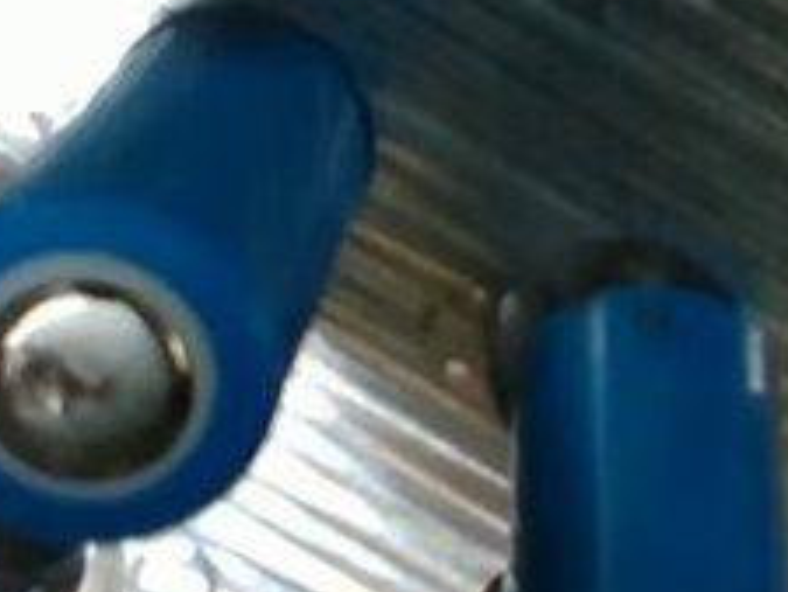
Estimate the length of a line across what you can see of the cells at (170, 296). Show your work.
Real size ≈ 1.8 cm
Endpoints: (34, 162), (279, 403)
Apparent size = √((279 − 34)² + (403 − 162)²) = 344 px
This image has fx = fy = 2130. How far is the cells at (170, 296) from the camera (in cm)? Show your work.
Distance from the camera = focal length × real size ÷ apparent size = 2130 × 1.8 ÷ 344 = 11.1 cm
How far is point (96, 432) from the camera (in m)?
0.103
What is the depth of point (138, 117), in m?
0.118
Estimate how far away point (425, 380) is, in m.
0.153
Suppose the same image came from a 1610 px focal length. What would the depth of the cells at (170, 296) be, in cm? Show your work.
Distance from the camera = focal length × real size ÷ apparent size = 1610 × 1.8 ÷ 344 = 8.4 cm
